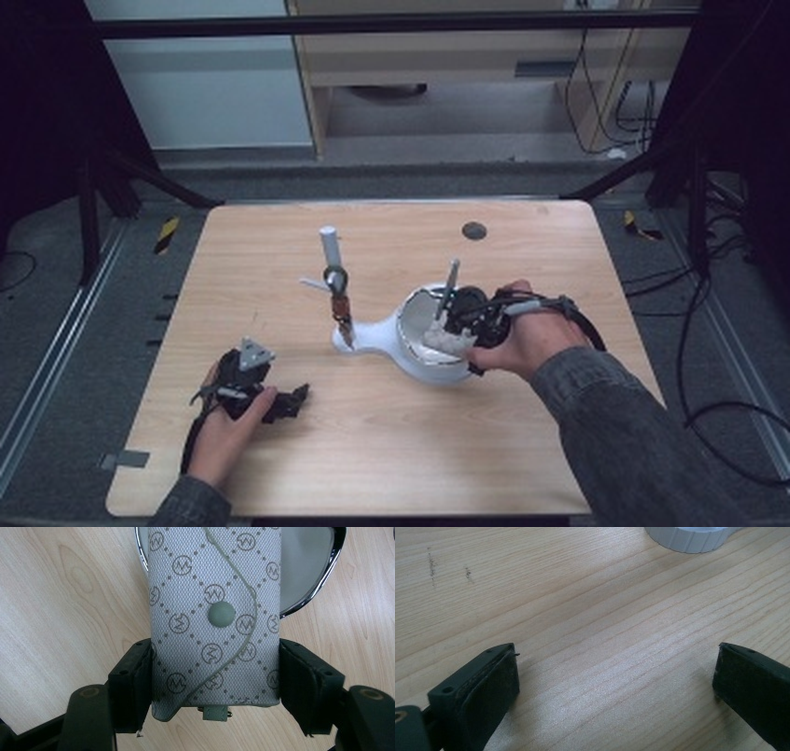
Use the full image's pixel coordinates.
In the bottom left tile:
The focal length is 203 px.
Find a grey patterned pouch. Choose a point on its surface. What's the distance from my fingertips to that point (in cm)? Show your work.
Where the fingertips would meet: at (212, 654), depth ≈ 11.2 cm
Grey patterned pouch: at (215, 620), depth ≈ 7.2 cm
Ahead = object depth - fingertip depth = 7.2 - 11.2 = -4.0 cm
Right of the fingertips ≈ -0.2 cm
Down from the fingertips ≈ -1.5 cm
Straight-line distance = √(ahead² + right² + down²) = √((-4.0)² + (-0.2)² + (-1.5)²) = 4.3 cm
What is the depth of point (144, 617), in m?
0.202
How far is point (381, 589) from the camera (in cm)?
26.6
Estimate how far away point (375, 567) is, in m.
0.256
